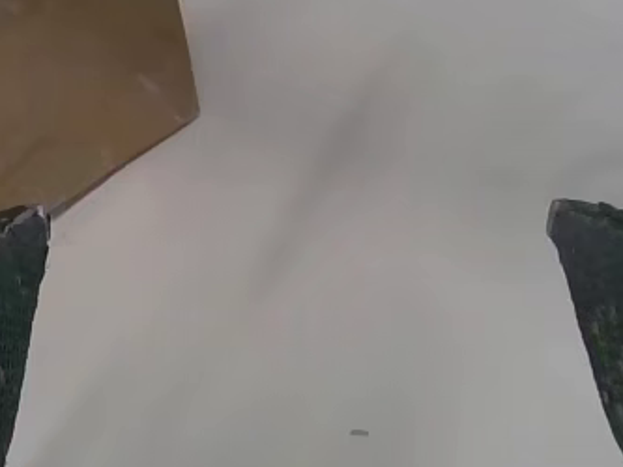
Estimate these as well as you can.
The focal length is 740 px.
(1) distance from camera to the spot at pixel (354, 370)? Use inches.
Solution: 10.0
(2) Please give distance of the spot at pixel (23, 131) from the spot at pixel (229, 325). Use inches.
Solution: 4.1
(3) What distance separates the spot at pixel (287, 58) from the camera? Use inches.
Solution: 15.8
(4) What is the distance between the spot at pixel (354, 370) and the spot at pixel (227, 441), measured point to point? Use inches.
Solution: 2.0
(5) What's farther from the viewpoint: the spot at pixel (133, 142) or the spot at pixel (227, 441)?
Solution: spot at pixel (133, 142)
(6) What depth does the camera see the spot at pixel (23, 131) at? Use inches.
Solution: 10.4
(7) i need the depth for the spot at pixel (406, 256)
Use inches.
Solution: 11.7
